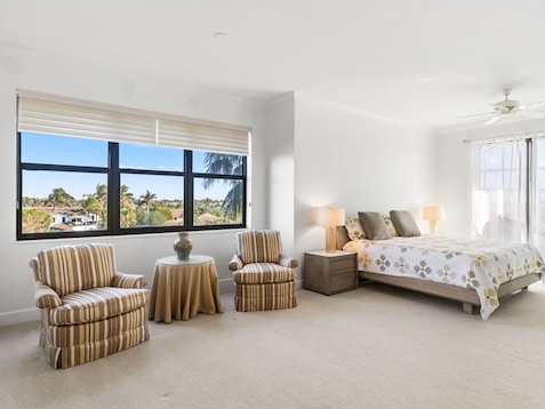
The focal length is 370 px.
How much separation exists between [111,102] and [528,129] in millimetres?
6039

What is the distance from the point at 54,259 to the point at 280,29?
266cm

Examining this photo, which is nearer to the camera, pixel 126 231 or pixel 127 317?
pixel 127 317

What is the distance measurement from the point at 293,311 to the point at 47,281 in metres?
2.29

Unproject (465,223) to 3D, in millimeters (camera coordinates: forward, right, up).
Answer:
(6504, 3539, -343)

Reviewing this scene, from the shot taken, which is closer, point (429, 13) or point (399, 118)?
point (429, 13)

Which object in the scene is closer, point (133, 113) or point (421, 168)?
point (133, 113)

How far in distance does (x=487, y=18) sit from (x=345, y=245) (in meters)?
3.31

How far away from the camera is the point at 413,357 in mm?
2761

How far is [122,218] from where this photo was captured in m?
4.36

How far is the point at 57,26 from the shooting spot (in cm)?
308

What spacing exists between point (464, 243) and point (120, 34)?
4.58 meters

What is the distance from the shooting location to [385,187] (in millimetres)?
6139

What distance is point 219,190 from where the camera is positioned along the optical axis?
5.14 m

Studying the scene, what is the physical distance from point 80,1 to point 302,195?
320 centimetres

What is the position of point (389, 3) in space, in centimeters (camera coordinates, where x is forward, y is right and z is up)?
(256, 84, 144)

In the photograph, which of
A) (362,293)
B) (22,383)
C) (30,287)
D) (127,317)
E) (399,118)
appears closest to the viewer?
(22,383)

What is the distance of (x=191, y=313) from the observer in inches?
148

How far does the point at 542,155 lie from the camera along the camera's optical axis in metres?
5.45

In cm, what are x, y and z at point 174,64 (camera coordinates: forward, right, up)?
(387, -102, 147)

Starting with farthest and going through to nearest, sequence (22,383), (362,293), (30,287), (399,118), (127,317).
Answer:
1. (399,118)
2. (362,293)
3. (30,287)
4. (127,317)
5. (22,383)

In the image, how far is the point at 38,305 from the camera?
270 cm

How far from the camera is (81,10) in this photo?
2810 mm
